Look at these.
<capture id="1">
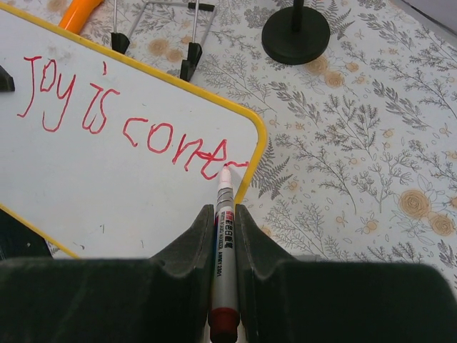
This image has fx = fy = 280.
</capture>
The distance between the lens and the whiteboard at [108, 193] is 252mm.
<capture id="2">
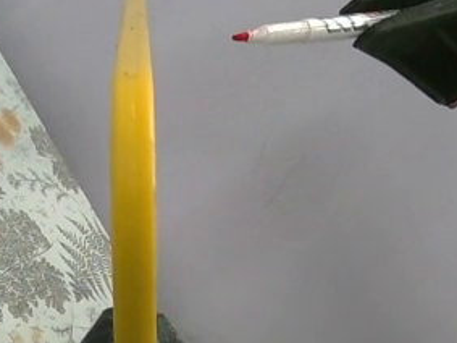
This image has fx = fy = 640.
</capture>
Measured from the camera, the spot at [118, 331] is 87mm away.
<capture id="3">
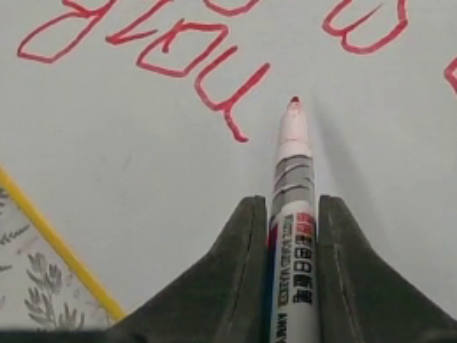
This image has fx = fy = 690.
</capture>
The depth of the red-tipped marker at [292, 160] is 165mm.
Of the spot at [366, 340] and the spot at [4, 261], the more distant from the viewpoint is the spot at [4, 261].
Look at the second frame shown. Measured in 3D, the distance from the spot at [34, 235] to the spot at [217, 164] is 256mm.
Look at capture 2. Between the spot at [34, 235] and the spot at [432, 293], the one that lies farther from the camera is the spot at [432, 293].
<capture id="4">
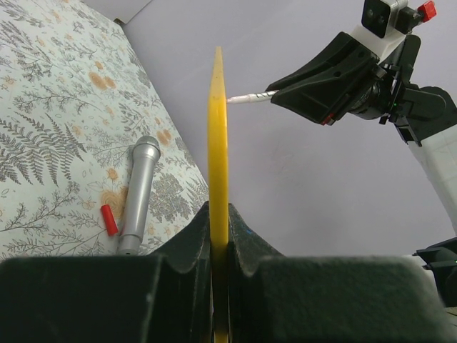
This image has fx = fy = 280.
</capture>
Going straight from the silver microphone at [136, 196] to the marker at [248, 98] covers 217mm.
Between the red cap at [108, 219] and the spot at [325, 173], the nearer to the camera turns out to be the red cap at [108, 219].
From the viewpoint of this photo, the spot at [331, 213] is 707mm away.
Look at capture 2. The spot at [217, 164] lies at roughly 756mm from the camera.
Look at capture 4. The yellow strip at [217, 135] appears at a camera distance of 86mm.
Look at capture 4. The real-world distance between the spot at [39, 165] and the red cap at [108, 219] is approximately 103mm.
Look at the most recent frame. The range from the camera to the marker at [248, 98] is 316mm.
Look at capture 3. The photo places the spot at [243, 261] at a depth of 107mm.
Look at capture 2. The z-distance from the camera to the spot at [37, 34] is 777mm.
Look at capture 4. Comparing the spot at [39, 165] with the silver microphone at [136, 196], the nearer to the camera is the spot at [39, 165].
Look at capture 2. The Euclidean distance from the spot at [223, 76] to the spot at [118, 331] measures 676mm.
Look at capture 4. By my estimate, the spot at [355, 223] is 694mm from the camera.
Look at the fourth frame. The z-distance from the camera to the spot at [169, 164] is 618mm.
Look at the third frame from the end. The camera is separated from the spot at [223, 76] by 750mm.
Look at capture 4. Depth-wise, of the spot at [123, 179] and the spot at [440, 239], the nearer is the spot at [123, 179].
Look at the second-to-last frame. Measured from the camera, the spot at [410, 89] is 215mm away.
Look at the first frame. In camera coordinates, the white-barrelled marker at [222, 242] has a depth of 109mm.
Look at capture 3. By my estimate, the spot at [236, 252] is 111mm from the camera.
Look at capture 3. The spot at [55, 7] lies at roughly 287mm from the camera.
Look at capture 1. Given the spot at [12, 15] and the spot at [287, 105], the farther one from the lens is the spot at [287, 105].
